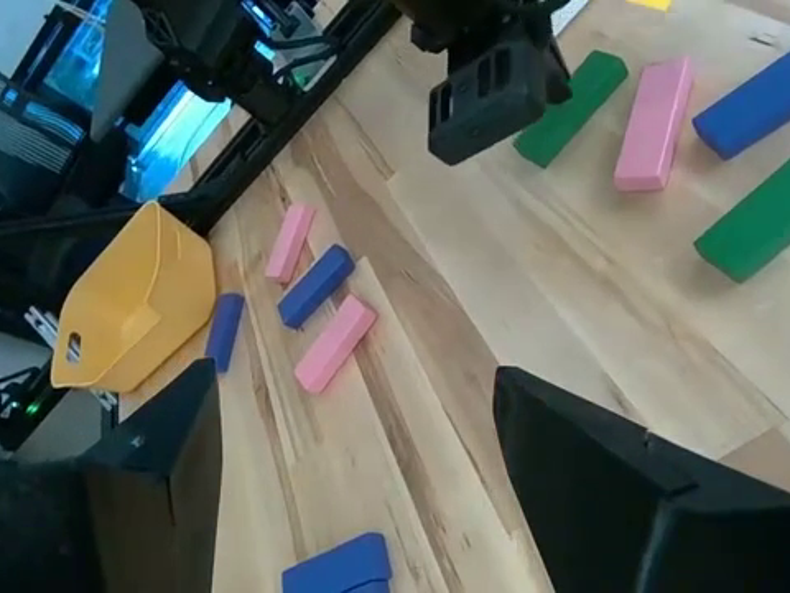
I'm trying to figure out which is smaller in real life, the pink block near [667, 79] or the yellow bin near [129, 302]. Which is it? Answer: pink block
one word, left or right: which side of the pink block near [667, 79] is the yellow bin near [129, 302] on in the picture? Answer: left
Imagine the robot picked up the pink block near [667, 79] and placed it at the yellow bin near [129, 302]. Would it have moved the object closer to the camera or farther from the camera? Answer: farther
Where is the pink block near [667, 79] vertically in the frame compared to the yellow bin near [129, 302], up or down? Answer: up
